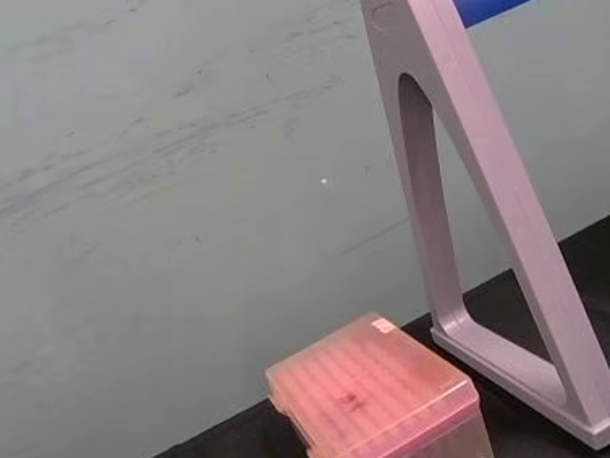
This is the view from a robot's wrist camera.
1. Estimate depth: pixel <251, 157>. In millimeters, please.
688 millimeters, roughly.
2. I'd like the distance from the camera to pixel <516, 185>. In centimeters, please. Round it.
Depth: 28 centimeters.
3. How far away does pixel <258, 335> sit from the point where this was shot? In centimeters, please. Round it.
I'd say 73 centimeters.
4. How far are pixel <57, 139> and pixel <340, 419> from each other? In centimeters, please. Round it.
roughly 45 centimeters
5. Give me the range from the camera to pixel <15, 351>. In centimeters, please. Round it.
Somewhere near 65 centimeters.
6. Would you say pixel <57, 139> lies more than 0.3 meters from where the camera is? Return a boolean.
True
